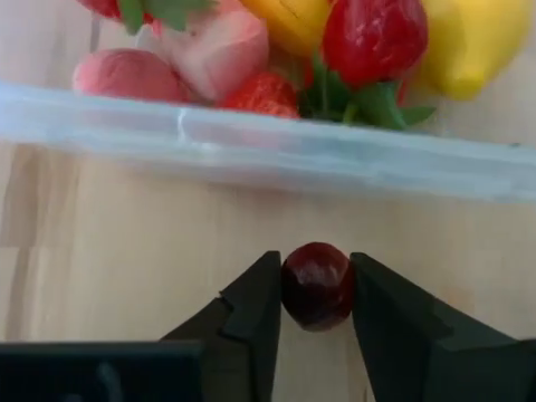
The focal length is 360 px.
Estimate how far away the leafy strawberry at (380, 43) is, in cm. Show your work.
Actual span ≈ 2.5 cm
Edges: (322, 43), (427, 43)
Apparent span = 427 − 322 = 105 px
Distance = focal length × actual span ÷ apparent span = 360 × 2.5 ÷ 105 = 8.6 cm
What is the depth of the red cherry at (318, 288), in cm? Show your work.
Actual span ≈ 2.4 cm
Edges: (318, 242), (318, 331)
Apparent span = 331 − 242 = 89 px
Distance = focal length × actual span ÷ apparent span = 360 × 2.4 ÷ 89 = 9.7 cm
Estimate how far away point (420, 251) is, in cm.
12.4
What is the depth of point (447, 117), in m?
0.137
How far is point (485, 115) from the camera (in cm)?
13.9
